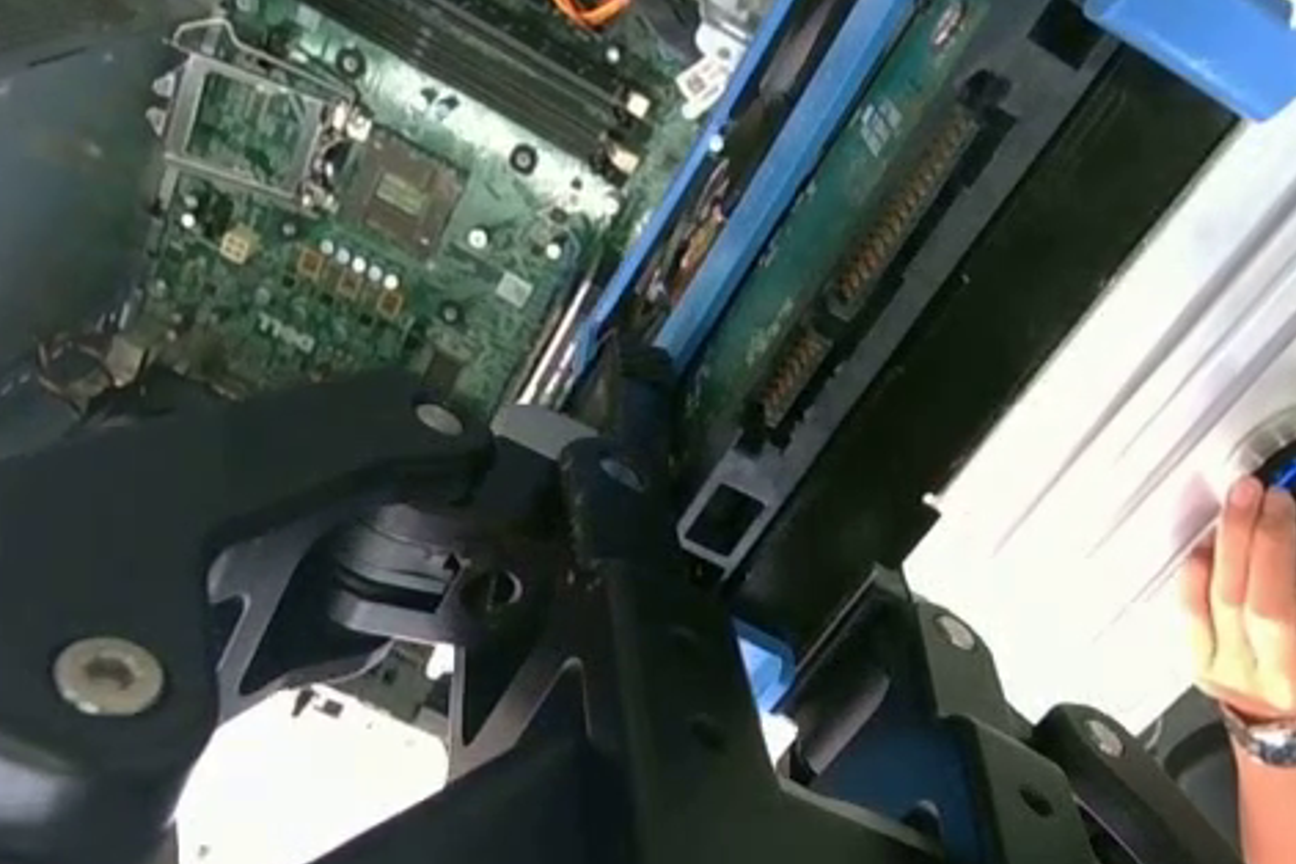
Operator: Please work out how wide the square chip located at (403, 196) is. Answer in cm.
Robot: 4.1 centimeters
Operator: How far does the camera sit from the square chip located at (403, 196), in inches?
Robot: 17.5 inches
